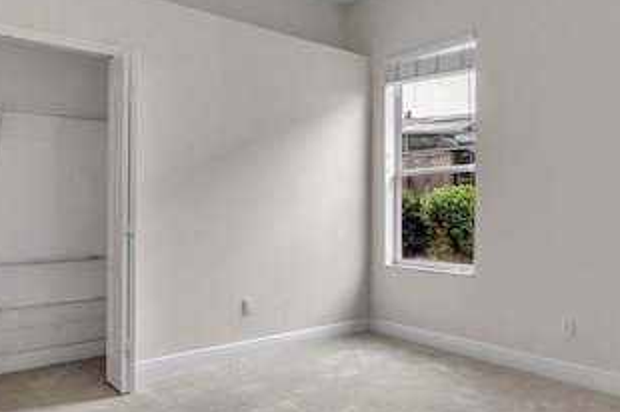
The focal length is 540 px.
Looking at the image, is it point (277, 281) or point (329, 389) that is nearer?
point (329, 389)

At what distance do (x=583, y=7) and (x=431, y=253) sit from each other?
2.20 metres

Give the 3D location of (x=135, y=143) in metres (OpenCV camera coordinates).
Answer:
(-1.10, -0.40, 3.54)

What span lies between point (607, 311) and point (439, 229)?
1567 mm

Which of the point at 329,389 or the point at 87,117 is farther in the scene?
the point at 87,117

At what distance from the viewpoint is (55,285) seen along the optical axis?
421cm

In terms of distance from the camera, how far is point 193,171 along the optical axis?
3879mm

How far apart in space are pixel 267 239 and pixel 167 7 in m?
1.81

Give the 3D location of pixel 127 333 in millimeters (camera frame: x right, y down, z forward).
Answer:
(-1136, 798, 3472)

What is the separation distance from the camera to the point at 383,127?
15.9ft

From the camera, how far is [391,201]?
487 centimetres

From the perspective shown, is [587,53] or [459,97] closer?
[587,53]

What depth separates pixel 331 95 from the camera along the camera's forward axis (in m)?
4.67

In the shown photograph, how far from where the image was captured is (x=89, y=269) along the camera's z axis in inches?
172

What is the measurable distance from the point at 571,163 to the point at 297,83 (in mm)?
2186

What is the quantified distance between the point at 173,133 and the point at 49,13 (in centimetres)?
100

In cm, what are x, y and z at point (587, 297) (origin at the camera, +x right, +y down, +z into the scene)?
(176, 58, 334)

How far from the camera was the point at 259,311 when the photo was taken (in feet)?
13.9

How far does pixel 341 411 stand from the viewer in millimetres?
3046

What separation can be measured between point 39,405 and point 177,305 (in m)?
0.98

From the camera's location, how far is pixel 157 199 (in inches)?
146
